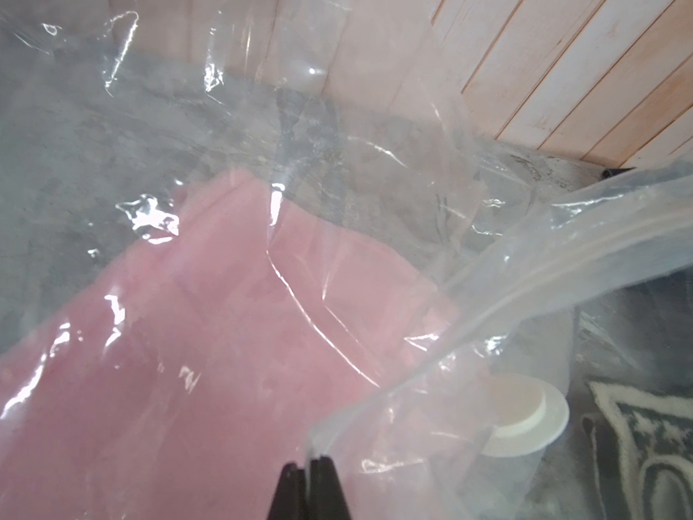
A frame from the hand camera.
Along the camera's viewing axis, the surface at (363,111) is 36 cm out.
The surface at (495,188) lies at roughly 38 cm from the camera.
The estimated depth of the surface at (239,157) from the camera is 28 cm.
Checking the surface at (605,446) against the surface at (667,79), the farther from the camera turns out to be the surface at (667,79).
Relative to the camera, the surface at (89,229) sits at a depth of 21 cm.
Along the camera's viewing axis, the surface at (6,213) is 20 cm out.
